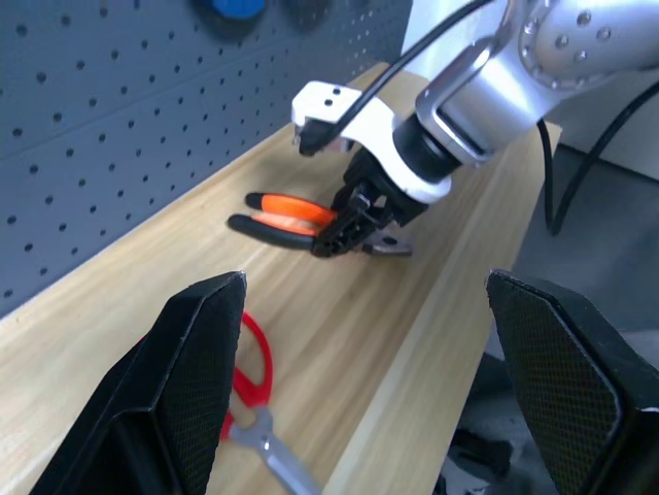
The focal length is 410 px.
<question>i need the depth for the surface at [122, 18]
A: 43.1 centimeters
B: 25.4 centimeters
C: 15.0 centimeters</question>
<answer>B: 25.4 centimeters</answer>
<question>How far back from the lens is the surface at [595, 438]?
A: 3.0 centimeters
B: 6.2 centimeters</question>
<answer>B: 6.2 centimeters</answer>
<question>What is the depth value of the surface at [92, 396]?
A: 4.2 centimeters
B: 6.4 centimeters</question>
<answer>B: 6.4 centimeters</answer>
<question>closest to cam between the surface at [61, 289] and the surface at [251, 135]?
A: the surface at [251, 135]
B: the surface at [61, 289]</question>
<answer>B: the surface at [61, 289]</answer>
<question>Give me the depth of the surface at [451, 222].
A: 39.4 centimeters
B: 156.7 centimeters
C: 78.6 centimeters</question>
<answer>A: 39.4 centimeters</answer>
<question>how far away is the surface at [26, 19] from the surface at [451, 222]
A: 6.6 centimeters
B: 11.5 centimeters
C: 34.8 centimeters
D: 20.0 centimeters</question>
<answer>C: 34.8 centimeters</answer>
